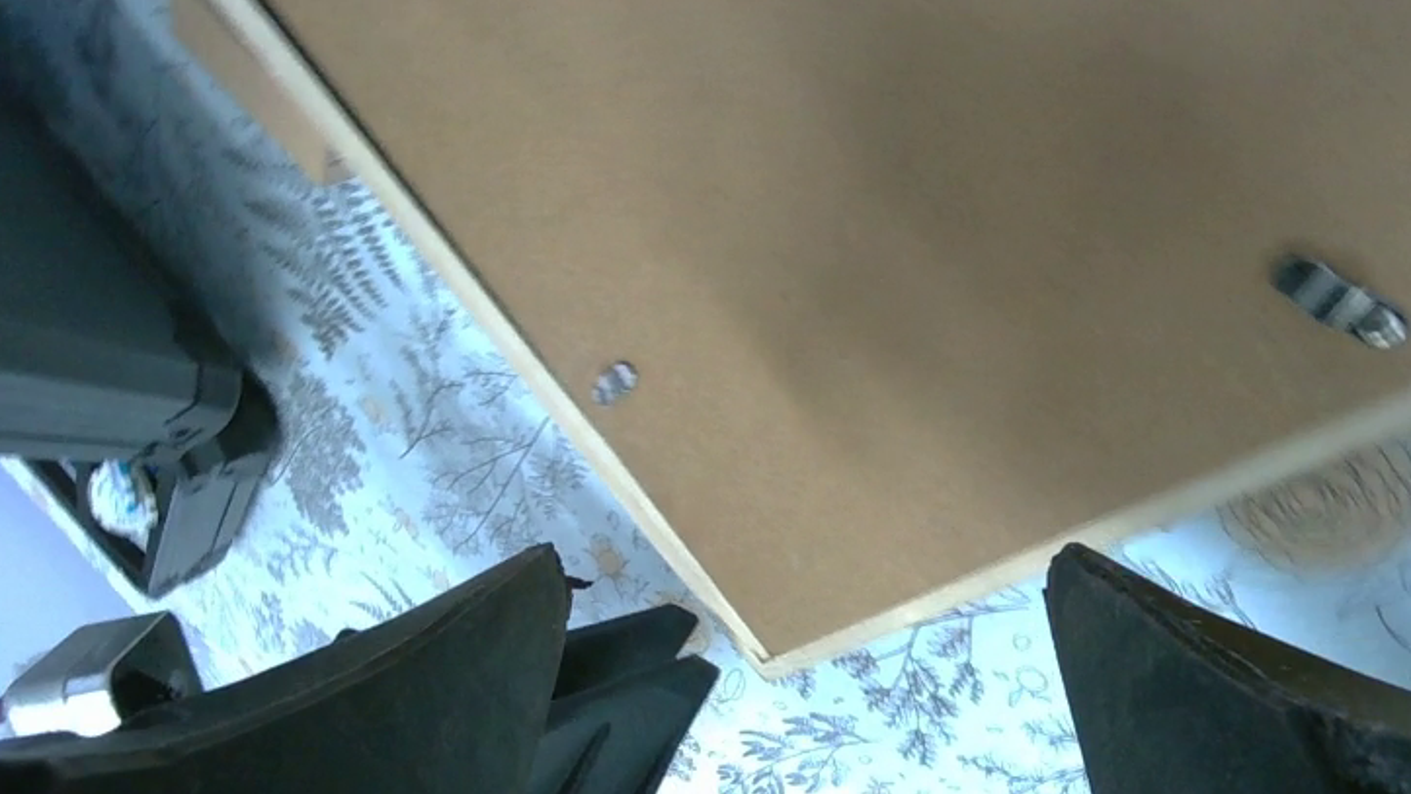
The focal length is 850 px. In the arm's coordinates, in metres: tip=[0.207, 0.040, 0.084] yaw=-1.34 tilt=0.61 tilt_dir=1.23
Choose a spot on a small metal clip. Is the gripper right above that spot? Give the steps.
Small metal clip: at (1328, 295)
Spot straight below the gripper: (941, 418)
Offset right in the image ≈ 0.068 m
Offset up in the image ≈ 0.043 m
Image right, in the arm's axes = (cos(yaw), sin(yaw)) = (cos(-1.34), sin(-1.34)) = (0.229, -0.973)
Image up, in the arm's axes = (-sin(yaw), cos(yaw)) = (0.973, 0.229)
Move = offset right × image right + offset up × image up = 0.068 × (0.229, -0.973) + 0.043 × (0.973, 0.229) = (0.057, -0.056) m
Target = tip + move = (0.207, 0.040) + (0.057, -0.056) = (0.264, -0.016) m
Distance to move = √(0.057² + (-0.056)²) = 0.080 m
Lined up (within 0.02 m)? 0.080 ≥ 0.02, so no
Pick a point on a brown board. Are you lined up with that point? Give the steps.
Brown board: at (914, 207)
Spot straight below the gripper: (941, 418)
Offset right in the image ≈ -0.012 m
Offset up in the image ≈ 0.046 m
Image right, in the arm's axes = (cos(yaw), sin(yaw)) = (cos(-1.34), sin(-1.34)) = (0.229, -0.973)
Image up, in the arm's axes = (-sin(yaw), cos(yaw)) = (0.973, 0.229)
Move = offset right × image right + offset up × image up = -0.012 × (0.229, -0.973) + 0.046 × (0.973, 0.229) = (0.042, 0.022) m
Target = tip + move = (0.207, 0.040) + (0.042, 0.022) = (0.249, 0.062) m
Distance to move = √(0.042² + 0.022²) = 0.047 m
Lined up (within 0.02 m)? 0.047 ≥ 0.02, so no
